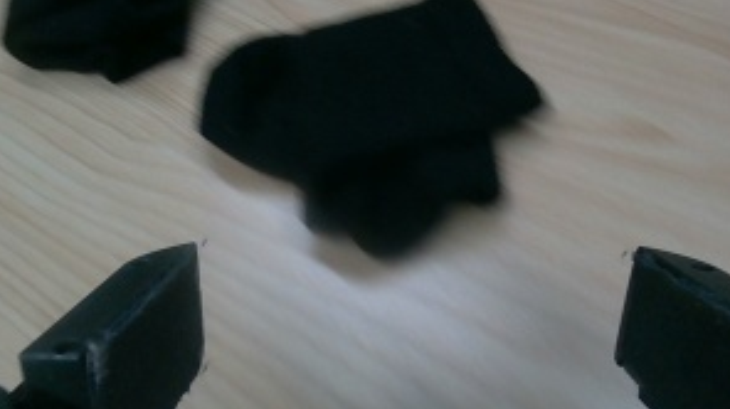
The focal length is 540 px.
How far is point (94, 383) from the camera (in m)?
0.06
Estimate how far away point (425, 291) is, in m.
0.16
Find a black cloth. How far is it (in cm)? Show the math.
Pixel: (97, 6)
Opposite edges: (8, 18), (186, 18)
Apparent size = 186 - 8 = 178 px
Actual size ≈ 7.2 cm
Distance from the camera = focal length * actual size / apparent size = 540 * 7.2 / 178 = 21.8 cm
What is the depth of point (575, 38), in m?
0.21
